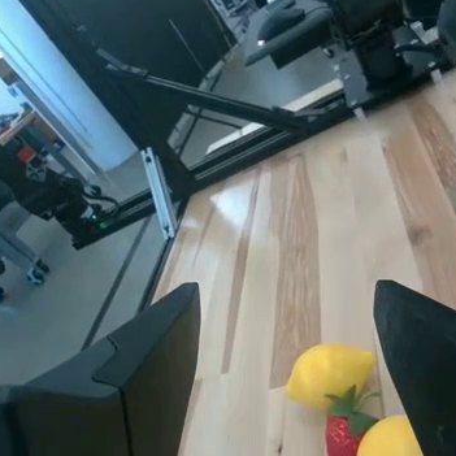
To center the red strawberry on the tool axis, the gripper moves 4.9 centimeters right and 14.4 centimeters down.
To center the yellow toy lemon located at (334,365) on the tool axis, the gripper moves 4.6 centimeters right and 12.9 centimeters down.
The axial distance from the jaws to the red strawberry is 9.9 centimeters.
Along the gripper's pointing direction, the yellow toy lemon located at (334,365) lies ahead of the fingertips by 13.2 centimeters.
